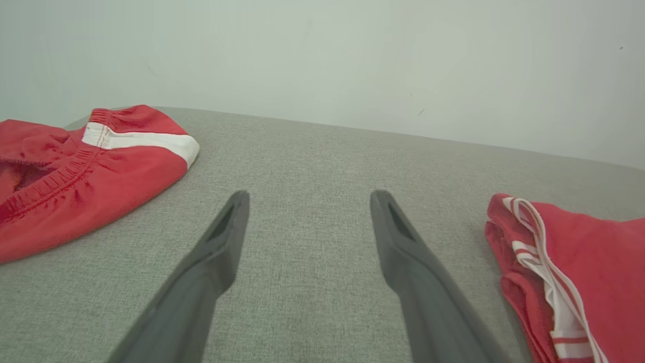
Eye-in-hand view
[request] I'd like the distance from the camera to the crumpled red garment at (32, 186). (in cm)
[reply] 22.7 centimeters
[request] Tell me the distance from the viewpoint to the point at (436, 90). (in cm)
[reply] 65.1 centimeters
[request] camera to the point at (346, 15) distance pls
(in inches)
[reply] 22.7 inches
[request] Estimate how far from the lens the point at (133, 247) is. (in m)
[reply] 0.218 meters
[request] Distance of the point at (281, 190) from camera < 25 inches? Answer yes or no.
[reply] yes
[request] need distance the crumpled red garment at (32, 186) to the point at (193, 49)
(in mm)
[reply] 453 millimeters
